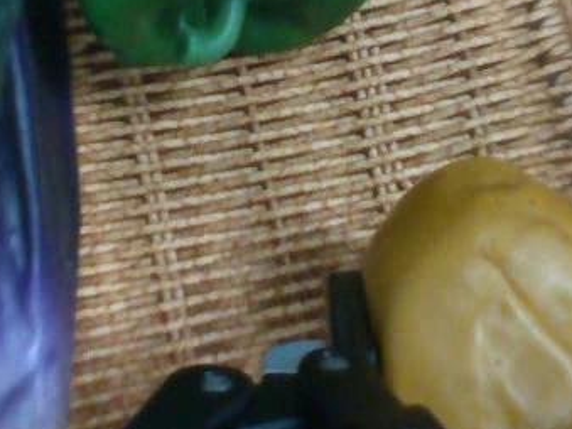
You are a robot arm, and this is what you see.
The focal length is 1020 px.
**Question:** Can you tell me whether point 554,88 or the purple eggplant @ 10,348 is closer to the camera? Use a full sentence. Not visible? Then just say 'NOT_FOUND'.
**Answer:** Of point 554,88 and the purple eggplant @ 10,348, the lower depth value goes to the purple eggplant @ 10,348.

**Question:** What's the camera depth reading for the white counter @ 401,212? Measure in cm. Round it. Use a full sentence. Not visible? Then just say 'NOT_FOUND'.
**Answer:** NOT_FOUND

